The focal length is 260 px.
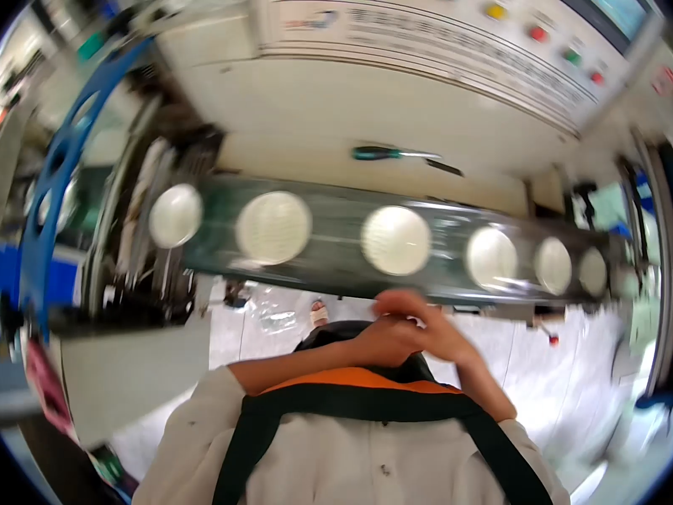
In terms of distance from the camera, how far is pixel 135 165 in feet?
1.258

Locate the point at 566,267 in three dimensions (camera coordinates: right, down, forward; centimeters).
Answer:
(49.2, 4.0, 39.2)

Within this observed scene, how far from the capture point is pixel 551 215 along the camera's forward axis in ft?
1.958

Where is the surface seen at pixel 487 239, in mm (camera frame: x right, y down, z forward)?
(278, -21, 420)

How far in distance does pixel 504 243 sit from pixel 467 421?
0.347 meters

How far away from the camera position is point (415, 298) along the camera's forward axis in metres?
0.314

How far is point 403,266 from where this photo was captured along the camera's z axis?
0.405 m

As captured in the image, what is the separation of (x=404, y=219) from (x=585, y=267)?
49.3 centimetres

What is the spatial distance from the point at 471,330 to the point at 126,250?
1.494 metres

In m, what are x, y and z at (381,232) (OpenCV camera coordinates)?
(0.071, -0.032, 0.407)

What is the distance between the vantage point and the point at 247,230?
0.408 meters

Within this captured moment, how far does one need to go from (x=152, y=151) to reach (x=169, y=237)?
19.1 centimetres

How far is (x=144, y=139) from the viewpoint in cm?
38.5

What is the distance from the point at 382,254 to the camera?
406 millimetres

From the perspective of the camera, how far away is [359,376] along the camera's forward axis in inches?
10.66

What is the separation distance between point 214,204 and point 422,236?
0.573 meters

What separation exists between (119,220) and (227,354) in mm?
1100

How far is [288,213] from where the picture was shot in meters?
0.408
